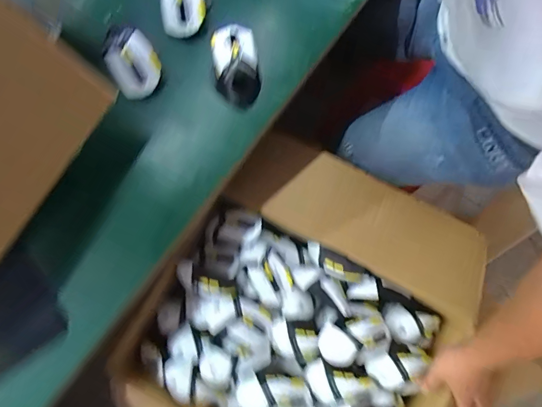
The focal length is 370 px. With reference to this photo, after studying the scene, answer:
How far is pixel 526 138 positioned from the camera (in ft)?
1.488

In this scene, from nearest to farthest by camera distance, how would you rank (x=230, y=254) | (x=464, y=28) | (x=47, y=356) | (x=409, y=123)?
(x=464, y=28), (x=47, y=356), (x=409, y=123), (x=230, y=254)

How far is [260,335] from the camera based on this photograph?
2.001 ft

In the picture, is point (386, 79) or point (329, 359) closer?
point (329, 359)

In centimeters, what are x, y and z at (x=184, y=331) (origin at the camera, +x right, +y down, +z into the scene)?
(-15.2, 22.5, 64.2)

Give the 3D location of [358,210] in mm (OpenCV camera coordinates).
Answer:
(162, 13, 677)

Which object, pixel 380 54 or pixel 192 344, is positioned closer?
pixel 192 344

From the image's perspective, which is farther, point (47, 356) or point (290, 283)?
point (290, 283)

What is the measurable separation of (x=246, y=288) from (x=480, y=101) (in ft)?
1.525

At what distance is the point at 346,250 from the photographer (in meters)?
0.650

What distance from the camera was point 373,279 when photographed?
644 mm

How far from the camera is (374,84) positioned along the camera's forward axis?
822 mm

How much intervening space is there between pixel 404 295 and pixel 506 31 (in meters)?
0.507

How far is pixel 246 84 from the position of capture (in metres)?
0.528

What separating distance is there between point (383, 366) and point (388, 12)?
0.696 m

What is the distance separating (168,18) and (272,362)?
58.3cm

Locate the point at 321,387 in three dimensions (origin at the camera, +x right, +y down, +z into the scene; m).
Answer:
(0.086, 0.312, 0.619)

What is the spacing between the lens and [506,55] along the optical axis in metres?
0.278

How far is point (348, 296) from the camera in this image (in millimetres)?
647

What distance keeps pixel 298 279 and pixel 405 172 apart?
27.0cm

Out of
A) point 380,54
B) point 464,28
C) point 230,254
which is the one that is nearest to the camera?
point 464,28

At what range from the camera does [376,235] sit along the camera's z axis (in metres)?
0.663

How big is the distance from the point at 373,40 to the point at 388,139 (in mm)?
278
